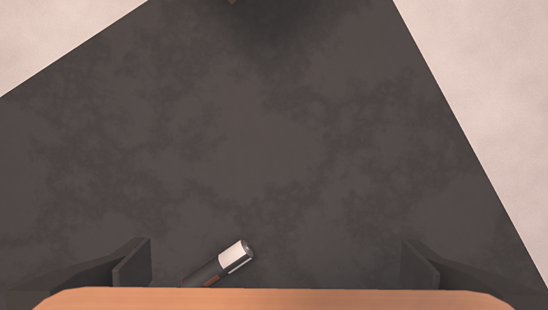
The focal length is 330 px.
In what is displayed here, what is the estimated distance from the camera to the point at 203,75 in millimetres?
212

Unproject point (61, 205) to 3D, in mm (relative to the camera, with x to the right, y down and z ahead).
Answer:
(-144, 34, 223)

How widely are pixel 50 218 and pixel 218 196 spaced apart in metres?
0.115

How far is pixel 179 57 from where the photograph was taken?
8.29 inches

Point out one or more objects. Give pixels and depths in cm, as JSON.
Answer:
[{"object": "battery", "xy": [219, 266], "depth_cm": 21.2}]

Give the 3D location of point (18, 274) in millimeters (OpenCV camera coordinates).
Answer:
(-178, 83, 230)

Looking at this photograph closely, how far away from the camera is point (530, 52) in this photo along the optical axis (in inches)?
8.20

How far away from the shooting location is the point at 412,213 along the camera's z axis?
22.0cm

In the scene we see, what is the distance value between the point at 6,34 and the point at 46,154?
80mm

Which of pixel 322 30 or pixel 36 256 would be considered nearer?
pixel 322 30

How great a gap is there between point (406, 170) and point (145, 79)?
0.180 metres

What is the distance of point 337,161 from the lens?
217 mm

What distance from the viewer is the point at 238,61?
21.0cm

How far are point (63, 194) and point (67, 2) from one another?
0.408 ft

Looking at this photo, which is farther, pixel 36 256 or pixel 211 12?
pixel 36 256

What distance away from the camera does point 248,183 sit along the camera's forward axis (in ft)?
0.720

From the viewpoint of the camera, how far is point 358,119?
21.3cm
